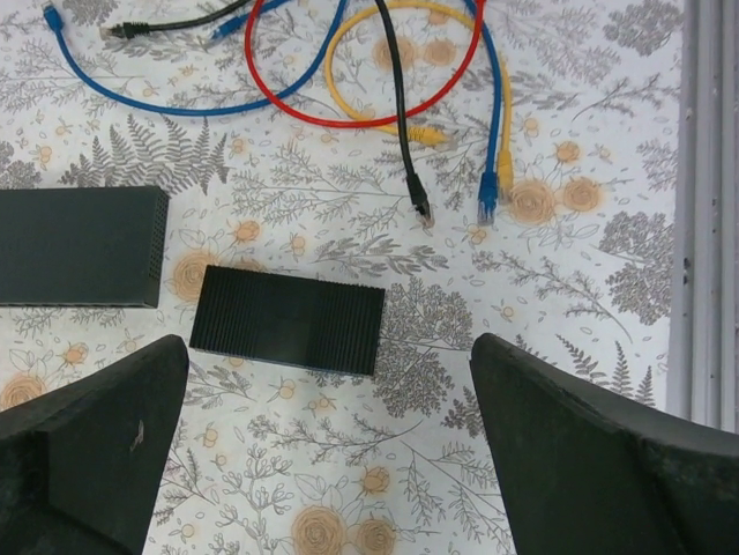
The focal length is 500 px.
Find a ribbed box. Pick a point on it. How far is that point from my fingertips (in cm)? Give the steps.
Where the fingertips would meet: at (328, 344), depth ≈ 14.9 cm
Ribbed box: at (329, 348), depth ≈ 36.6 cm
Ahead = object depth - fingertip depth = 36.6 - 14.9 = 21.7 cm
Right of the fingertips ≈ -0.1 cm
Down from the fingertips ≈ 2.9 cm
Distance = sqrt(ahead^2 + right^2 + down^2) = sqrt(21.7^2 + (-0.1)^2 + 2.9^2) = 21.9 cm
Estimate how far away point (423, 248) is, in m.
0.404
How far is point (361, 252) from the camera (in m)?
0.408
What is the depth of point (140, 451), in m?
0.113
